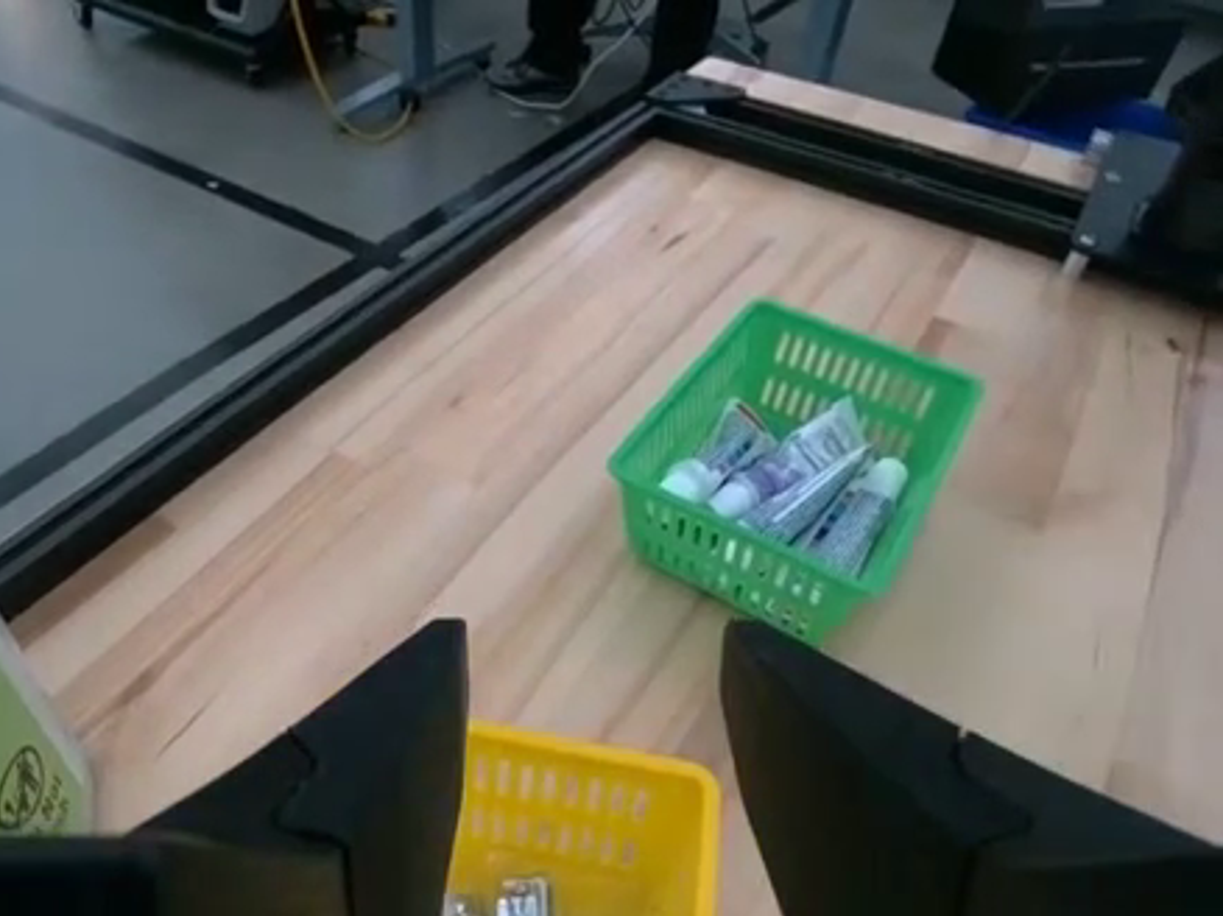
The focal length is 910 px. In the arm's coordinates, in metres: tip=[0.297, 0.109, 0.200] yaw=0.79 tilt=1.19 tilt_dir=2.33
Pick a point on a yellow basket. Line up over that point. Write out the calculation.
Yellow basket: pixel (587, 814)
Spot straight below the gripper: below the picture
Gap right in the picture: about 0.019 m
Gap up in the picture: about 0.076 m
Picture right, in the arm's axes = (cos(yaw), sin(yaw)) = (cos(0.79), sin(0.79)) = (0.704, 0.710)
Picture up, in the arm's axes = (-sin(yaw), cos(yaw)) = (-0.710, 0.704)
Move = gap right * picture right + gap up * picture up = 0.019 * (0.704, 0.710) + 0.076 * (-0.710, 0.704) = (-0.041, 0.067) m
Goal = tip + move = (0.297, 0.109) + (-0.041, 0.067) = (0.256, 0.176) m
Length of the move = sqrt((-0.041)^2 + 0.067^2) = 0.079 m
Already lined up (within 0.02 m)? 0.079 >= 0.02, so no
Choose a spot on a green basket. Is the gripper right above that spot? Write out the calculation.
Green basket: pixel (786, 361)
Spot straight below the gripper: below the picture
Gap right in the picture: about 0.130 m
Gap up in the picture: about 0.313 m
Picture right, in the arm's axes = (cos(yaw), sin(yaw)) = (cos(0.79), sin(0.79)) = (0.704, 0.710)
Picture up, in the arm's axes = (-sin(yaw), cos(yaw)) = (-0.710, 0.704)
Move = gap right * picture right + gap up * picture up = 0.130 * (0.704, 0.710) + 0.313 * (-0.710, 0.704) = (-0.131, 0.313) m
Goal = tip + move = (0.297, 0.109) + (-0.131, 0.313) = (0.166, 0.422) m
Length of the move = sqrt((-0.131)^2 + 0.313^2) = 0.339 m
Lined up (within 0.02 m)? 0.339 >= 0.02, so no
